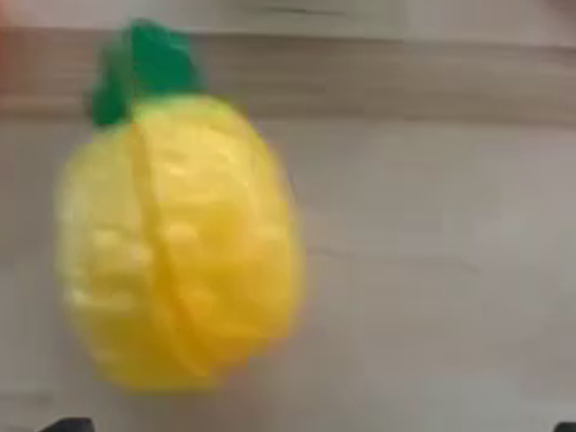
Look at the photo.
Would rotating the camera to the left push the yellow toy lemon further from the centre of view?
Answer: no
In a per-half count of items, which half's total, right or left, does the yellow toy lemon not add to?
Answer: right
